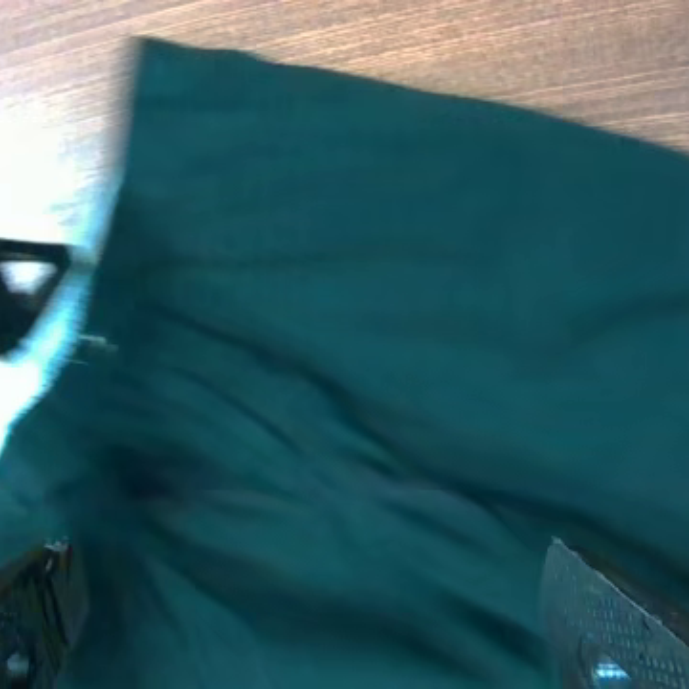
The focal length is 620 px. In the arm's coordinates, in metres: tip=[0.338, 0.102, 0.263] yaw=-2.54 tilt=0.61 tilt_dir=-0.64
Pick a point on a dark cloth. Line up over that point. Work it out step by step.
Dark cloth: at (494, 332)
Where the gripper would land: (418, 469)
Error right in the picture ~ 0.044 m
Error up in the picture ~ 0.078 m
Picture right, in the arm's axes = (cos(yaw), sin(yaw)) = (cos(-2.54), sin(-2.54)) = (-0.824, -0.566)
Picture up, in the arm's axes = (-sin(yaw), cos(yaw)) = (0.566, -0.824)
Move = error right * picture right + error up * picture up = 0.044 * (-0.824, -0.566) + 0.078 * (0.566, -0.824) = (0.008, -0.089) m
Goal = tip + move = (0.338, 0.102) + (0.008, -0.089) = (0.346, 0.013) m
Length of the move = sqrt(0.008**2 + (-0.089)**2) = 0.089 m
Lined up already (within 0.02 m)? 0.089 >= 0.02, so no
